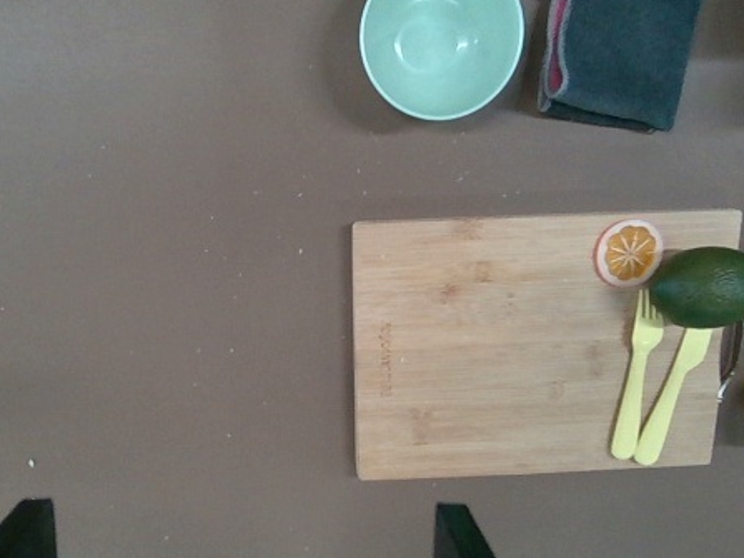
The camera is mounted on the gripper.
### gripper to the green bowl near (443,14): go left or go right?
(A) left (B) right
B

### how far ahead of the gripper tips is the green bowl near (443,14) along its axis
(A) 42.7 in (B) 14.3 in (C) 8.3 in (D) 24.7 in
B

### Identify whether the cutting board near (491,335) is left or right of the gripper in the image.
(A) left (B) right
B

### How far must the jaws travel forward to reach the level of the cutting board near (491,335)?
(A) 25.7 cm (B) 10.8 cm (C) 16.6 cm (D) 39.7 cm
D

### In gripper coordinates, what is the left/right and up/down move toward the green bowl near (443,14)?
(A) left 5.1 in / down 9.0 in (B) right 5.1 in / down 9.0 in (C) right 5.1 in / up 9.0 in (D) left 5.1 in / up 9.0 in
C

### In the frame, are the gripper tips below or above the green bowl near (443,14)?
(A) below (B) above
A

